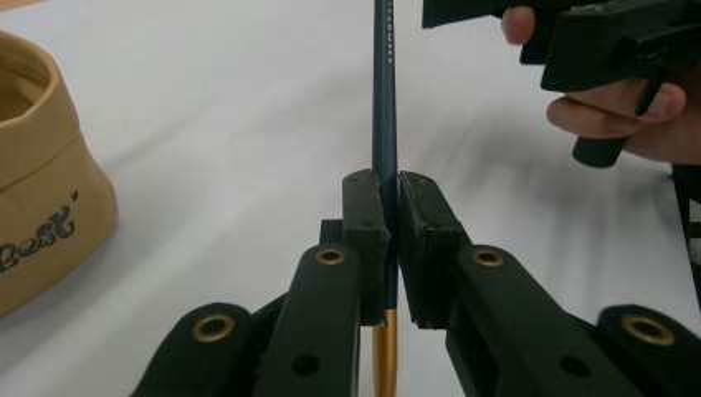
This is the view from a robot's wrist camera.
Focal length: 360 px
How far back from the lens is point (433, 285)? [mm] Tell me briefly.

The camera sees point (433, 285) at a depth of 67 millimeters.

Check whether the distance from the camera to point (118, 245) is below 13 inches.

yes

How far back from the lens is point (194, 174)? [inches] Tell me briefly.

Point (194, 174) lies at roughly 7.9 inches from the camera.

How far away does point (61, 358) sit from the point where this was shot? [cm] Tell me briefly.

The distance from the camera to point (61, 358) is 13.4 centimeters.

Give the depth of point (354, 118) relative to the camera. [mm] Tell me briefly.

Point (354, 118) appears at a camera distance of 264 millimeters.

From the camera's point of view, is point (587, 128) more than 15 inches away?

no

